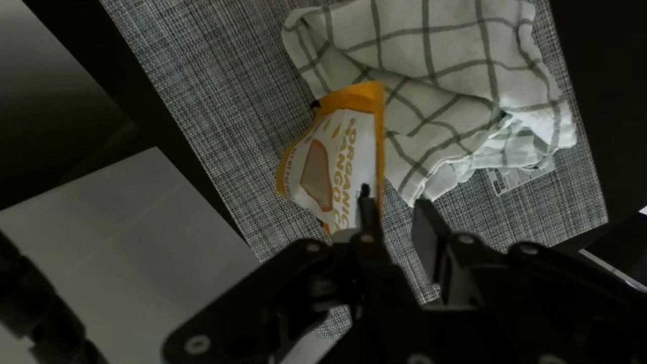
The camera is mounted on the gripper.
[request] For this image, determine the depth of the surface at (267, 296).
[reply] 3.8 inches
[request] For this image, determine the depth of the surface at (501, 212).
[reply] 14.2 inches
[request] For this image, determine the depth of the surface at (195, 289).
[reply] 17.7 inches
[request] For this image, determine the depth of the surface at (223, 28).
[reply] 12.2 inches
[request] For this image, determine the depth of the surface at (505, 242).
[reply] 14.6 inches
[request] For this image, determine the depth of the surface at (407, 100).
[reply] 11.2 inches
